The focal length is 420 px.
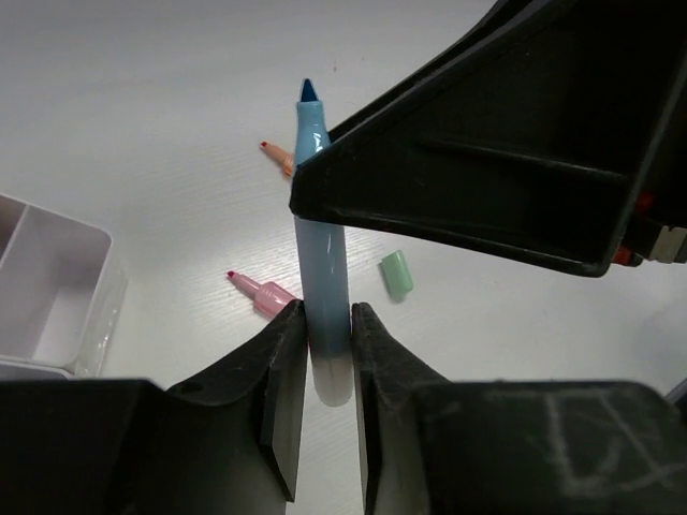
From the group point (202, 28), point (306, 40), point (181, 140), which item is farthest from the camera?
point (306, 40)

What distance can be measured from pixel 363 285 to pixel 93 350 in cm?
22.8

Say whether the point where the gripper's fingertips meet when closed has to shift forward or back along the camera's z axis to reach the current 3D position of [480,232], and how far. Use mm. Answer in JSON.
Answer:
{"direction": "back", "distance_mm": 44}

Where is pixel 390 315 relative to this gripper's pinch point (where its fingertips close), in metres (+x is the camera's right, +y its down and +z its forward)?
(0.048, 0.034, 0.254)

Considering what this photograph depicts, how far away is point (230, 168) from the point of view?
410 mm

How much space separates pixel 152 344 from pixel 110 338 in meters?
0.031

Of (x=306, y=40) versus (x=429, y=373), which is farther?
(x=306, y=40)

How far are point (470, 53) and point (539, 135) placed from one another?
25 mm

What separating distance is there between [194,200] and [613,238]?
35.8 centimetres

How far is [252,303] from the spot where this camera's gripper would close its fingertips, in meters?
0.233

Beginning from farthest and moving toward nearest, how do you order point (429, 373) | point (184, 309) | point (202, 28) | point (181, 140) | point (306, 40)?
point (306, 40), point (202, 28), point (181, 140), point (184, 309), point (429, 373)

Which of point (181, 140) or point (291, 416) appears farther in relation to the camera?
point (181, 140)

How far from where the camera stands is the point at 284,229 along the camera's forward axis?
1.324 ft

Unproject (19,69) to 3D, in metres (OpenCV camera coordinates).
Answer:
(-0.302, -0.180, 0.384)

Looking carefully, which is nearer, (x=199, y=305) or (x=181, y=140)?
(x=199, y=305)

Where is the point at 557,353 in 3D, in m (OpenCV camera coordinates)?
(0.225, 0.096, 0.444)

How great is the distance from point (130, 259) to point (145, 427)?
1.167ft

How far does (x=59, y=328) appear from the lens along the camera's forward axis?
1.029ft

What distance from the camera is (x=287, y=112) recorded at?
455mm

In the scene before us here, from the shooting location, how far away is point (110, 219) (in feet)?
1.176

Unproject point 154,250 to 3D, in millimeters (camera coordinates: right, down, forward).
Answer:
(-166, -11, 360)

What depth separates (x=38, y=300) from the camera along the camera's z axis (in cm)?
29.5

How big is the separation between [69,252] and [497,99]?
12.35 inches

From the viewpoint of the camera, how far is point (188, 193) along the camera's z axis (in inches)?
15.29

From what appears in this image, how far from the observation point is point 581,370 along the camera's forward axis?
0.445 metres

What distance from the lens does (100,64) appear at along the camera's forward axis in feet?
1.344

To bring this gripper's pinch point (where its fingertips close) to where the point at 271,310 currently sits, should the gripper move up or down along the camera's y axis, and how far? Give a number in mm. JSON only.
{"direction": "down", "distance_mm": 24}
